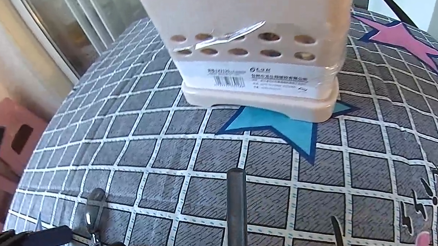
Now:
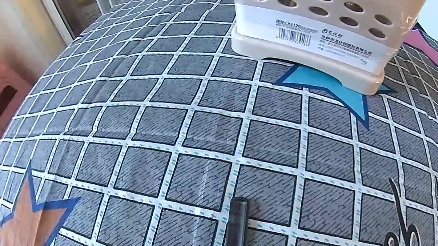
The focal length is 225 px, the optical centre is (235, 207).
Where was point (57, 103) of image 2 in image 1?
[56, 162]
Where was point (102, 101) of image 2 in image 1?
[86, 165]
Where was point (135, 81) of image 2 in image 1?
[109, 144]
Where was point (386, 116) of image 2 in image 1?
[340, 142]
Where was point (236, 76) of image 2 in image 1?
[184, 131]
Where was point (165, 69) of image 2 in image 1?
[131, 130]
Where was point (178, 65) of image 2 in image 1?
[141, 125]
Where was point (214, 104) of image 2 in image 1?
[164, 164]
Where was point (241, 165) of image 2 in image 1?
[179, 222]
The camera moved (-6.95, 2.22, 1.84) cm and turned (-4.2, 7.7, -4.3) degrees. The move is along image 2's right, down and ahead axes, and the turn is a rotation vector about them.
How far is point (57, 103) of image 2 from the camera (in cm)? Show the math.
In image 1: (56, 162)
Lens distortion: too large to triangulate
Estimated depth ≈ 17.8 cm
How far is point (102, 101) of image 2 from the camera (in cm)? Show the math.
In image 1: (86, 165)
Lens distortion: too large to triangulate
Estimated depth ≈ 16.7 cm
